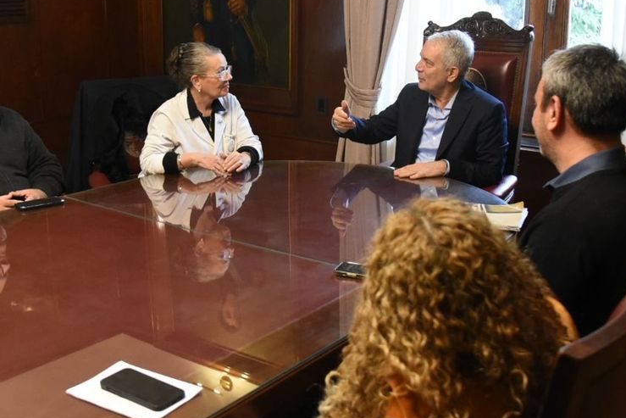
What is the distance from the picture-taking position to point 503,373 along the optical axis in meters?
0.99

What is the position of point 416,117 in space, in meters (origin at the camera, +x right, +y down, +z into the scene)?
(0.43, -0.38, 3.32)

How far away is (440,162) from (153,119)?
3.75 feet

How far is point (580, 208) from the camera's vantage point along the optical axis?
1643mm

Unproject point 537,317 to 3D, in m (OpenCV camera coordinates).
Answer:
(0.29, 0.14, 1.05)

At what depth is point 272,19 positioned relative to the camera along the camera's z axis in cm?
443

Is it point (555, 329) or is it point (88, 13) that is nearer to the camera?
point (555, 329)

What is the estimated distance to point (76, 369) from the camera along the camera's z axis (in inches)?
56.7

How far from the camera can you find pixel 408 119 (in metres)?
3.35

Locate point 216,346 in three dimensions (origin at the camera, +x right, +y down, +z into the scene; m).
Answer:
(-0.19, 0.26, 1.55)

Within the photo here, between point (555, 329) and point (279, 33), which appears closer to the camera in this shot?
point (555, 329)

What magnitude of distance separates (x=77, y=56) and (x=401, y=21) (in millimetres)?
2183

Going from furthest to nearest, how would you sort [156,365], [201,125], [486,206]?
[201,125] > [486,206] > [156,365]

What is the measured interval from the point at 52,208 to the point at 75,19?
2790mm

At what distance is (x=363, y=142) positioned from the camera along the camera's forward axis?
140 inches

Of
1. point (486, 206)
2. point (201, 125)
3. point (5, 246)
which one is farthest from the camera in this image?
point (201, 125)

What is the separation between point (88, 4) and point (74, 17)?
0.46ft

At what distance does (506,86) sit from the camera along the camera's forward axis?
3.39m

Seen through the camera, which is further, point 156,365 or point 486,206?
point 486,206

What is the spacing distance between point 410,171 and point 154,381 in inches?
68.7

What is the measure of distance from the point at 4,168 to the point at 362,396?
2251 mm

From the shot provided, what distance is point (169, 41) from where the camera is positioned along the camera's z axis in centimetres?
497

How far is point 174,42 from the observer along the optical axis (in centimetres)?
494
